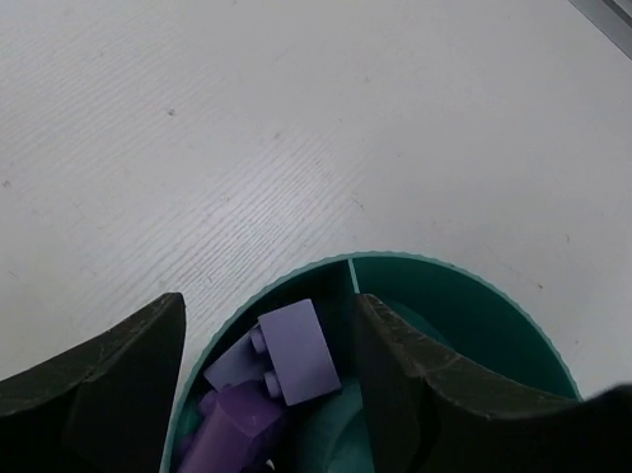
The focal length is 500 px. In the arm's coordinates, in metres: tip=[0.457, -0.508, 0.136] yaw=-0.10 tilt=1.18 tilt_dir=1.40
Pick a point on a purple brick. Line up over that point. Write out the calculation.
Purple brick: at (237, 436)
Going straight down, the gripper lands at: (259, 312)
Gap right in the picture: about -0.007 m
Gap up in the picture: about -0.038 m
Picture right, in the arm's axes = (cos(yaw), sin(yaw)) = (cos(-0.10), sin(-0.10)) = (0.995, -0.100)
Picture up, in the arm's axes = (-sin(yaw), cos(yaw)) = (0.100, 0.995)
Move = gap right * picture right + gap up * picture up = -0.007 * (0.995, -0.100) + (-0.038) * (0.100, 0.995) = (-0.011, -0.037) m
Goal = tip + move = (0.457, -0.508) + (-0.011, -0.037) = (0.446, -0.545) m
Length of the move = sqrt((-0.011)^2 + (-0.037)^2) = 0.039 m
Lined up to begin with (within 0.02 m)? 0.039 >= 0.02, so no
